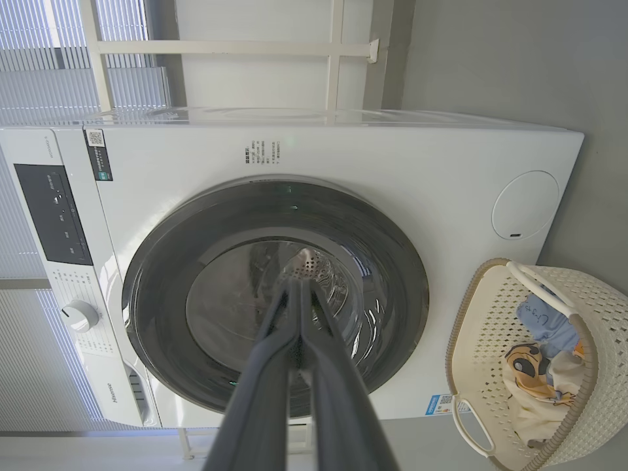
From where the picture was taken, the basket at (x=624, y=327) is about 379 millimeters away.
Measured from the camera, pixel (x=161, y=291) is 453 millimeters away.
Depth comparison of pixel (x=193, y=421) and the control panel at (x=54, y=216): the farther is pixel (x=193, y=421).
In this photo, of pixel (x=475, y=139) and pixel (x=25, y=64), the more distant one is pixel (x=25, y=64).
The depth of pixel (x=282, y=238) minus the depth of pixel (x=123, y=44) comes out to -568 millimeters.
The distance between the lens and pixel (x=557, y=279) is 445 millimeters.
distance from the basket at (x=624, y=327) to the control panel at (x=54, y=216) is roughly 728 millimeters
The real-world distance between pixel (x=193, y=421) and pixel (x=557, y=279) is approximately 668 millimeters.
